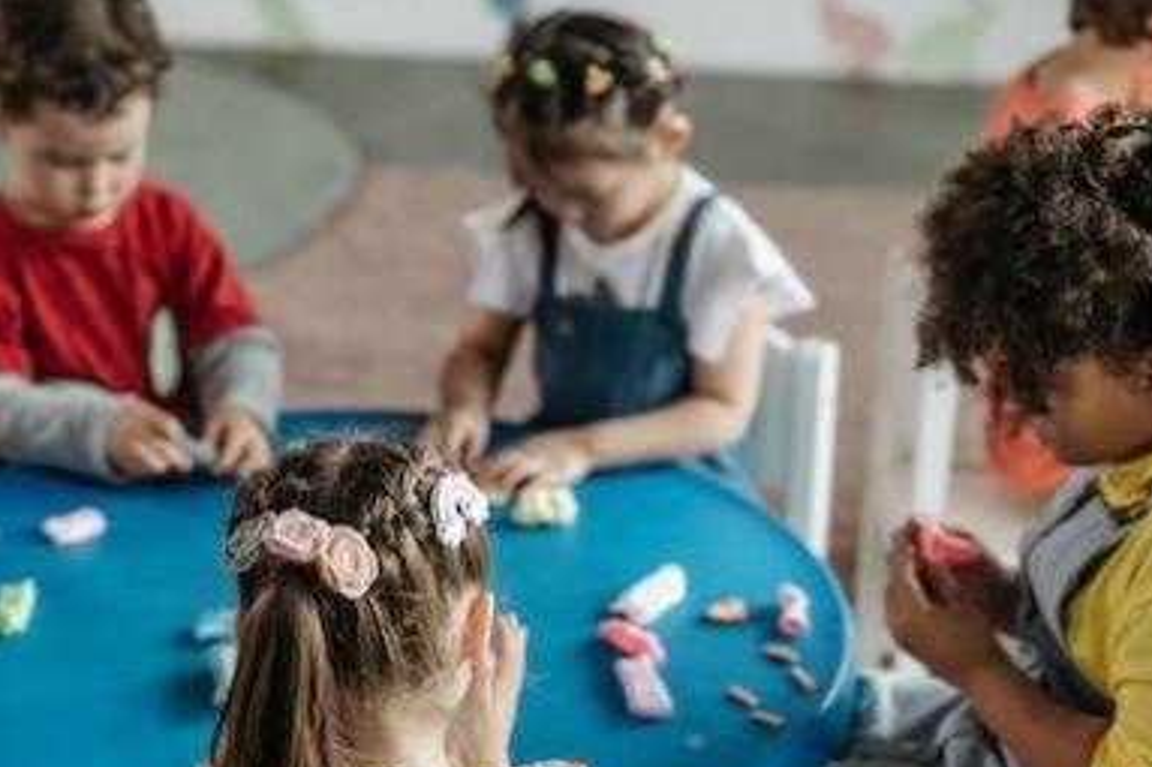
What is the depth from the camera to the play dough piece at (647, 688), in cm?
158.0
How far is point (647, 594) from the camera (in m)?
1.712
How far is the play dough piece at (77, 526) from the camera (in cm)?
185.3
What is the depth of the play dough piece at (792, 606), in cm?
170.7
